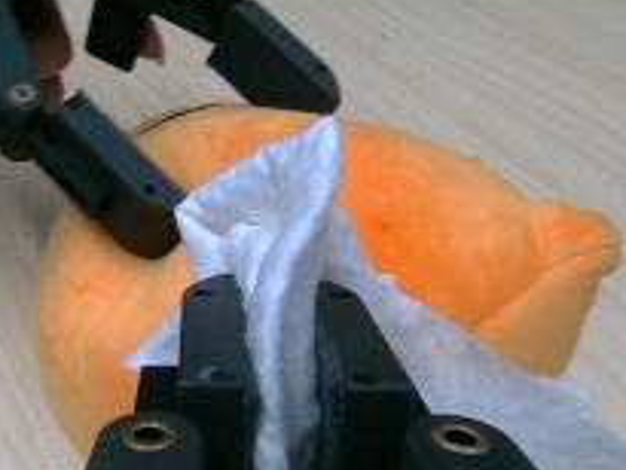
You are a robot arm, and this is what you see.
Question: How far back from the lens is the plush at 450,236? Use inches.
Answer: Approx. 4.8 in.

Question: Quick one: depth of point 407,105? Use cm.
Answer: Approx. 34.9 cm.

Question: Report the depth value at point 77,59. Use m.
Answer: Approx. 0.375 m.

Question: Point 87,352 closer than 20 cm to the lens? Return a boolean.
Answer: True

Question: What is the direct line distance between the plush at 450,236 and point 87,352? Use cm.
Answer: Approx. 6.8 cm.

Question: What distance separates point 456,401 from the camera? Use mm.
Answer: Approx. 109 mm.

